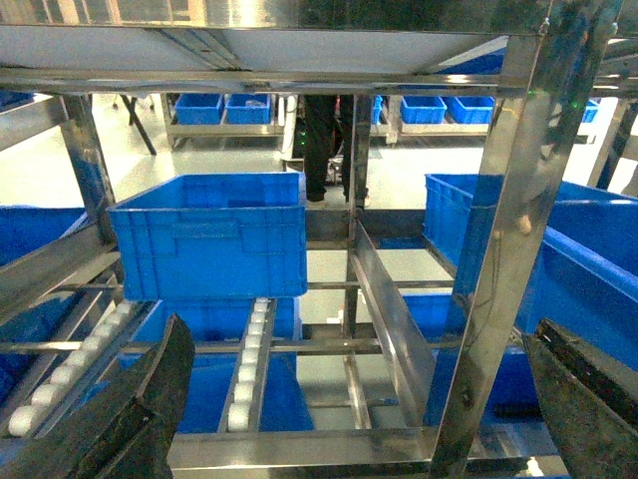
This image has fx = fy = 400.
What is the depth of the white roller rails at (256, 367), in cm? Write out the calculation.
Physical span ≈ 4.2 cm
Edge pixels: (237, 362), (267, 370)
Span in the image = √((267 - 237)² + (370 - 362)²) = 31 px
Distance = focal length × physical span / span in the image = 400 × 4.2 / 31 = 54.2 cm
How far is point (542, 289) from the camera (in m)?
0.521
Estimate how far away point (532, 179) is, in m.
0.248
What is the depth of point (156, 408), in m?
0.083
